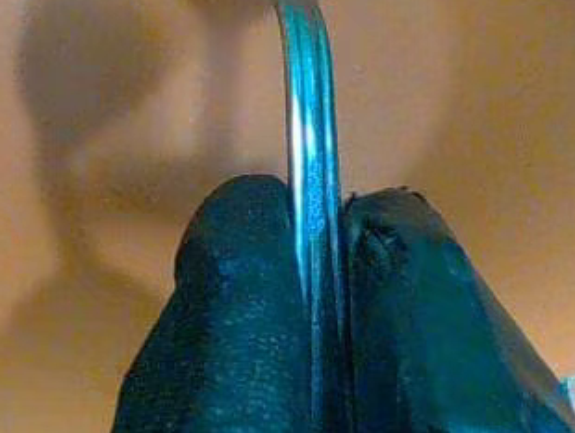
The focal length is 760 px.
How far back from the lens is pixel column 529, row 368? In this image, the depth of pixel column 529, row 368 is roughly 67 mm.
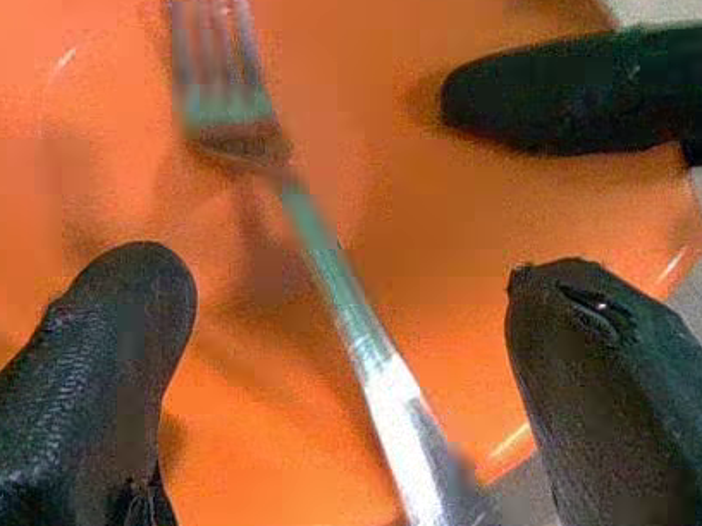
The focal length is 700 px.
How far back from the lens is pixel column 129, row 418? In this image, the depth of pixel column 129, row 418 is roughly 73 mm.
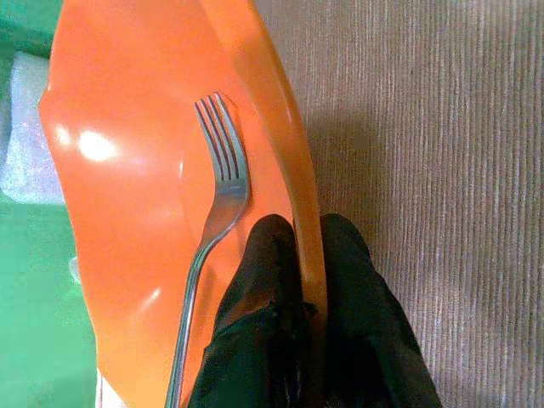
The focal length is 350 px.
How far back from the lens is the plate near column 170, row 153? In this image, the depth of the plate near column 170, row 153 is roughly 185 mm.
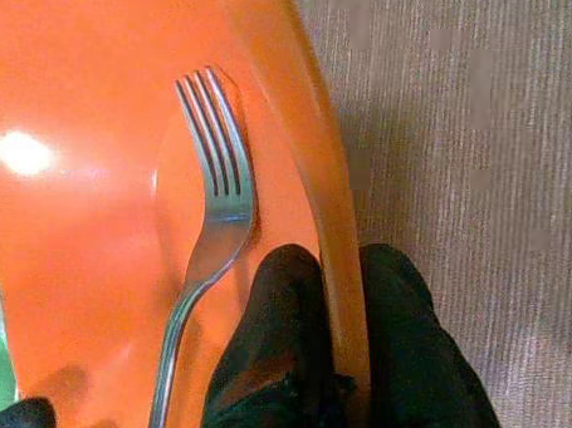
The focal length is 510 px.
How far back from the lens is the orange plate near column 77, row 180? In this image, the depth of the orange plate near column 77, row 180 is roughly 202 mm.
